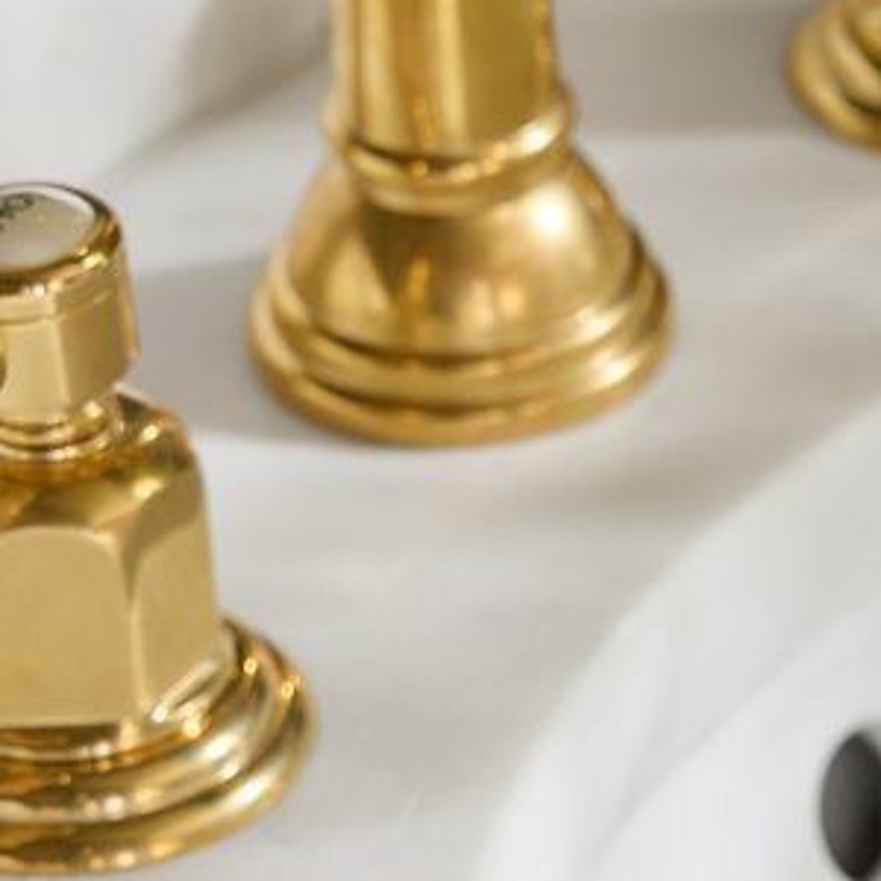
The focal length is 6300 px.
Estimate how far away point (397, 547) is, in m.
0.84
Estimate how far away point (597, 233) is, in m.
0.86
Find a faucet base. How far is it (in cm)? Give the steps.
Position in the image: (459, 303)
Endpoints: (251, 321), (665, 289)
Span in pixels = sqrt((665 - 251)^2 + (321 - 289)^2) = 415 px
Physical span: about 5.7 cm
Distance from the camera = focal length * physical span / span in pixels = 6300 * 5.7 / 415 = 86.5 cm
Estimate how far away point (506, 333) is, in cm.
85.8
